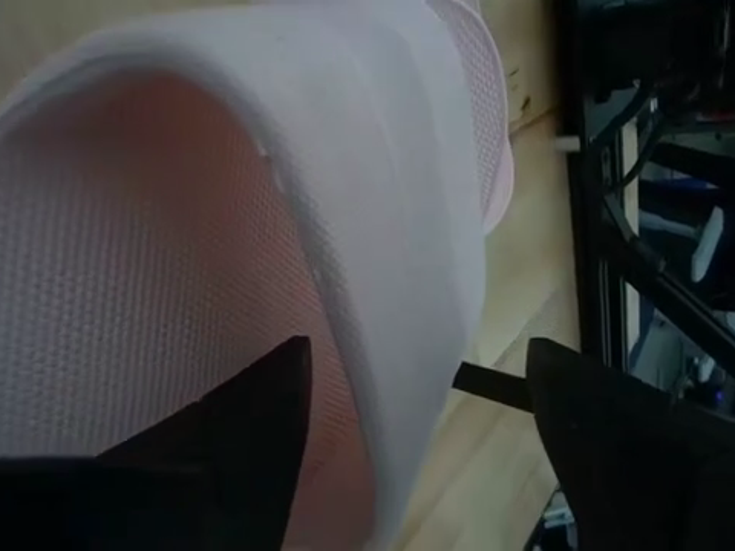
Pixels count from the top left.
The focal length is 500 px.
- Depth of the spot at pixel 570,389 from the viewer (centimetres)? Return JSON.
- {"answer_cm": 8.5}
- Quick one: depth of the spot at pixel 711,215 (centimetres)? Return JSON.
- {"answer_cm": 157.9}
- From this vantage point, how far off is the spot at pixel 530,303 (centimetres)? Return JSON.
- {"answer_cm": 37.2}
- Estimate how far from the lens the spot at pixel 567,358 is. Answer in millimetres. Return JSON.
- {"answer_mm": 91}
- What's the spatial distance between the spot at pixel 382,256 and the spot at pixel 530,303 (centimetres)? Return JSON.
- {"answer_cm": 31.9}
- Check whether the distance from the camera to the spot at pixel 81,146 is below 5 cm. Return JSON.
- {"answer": false}
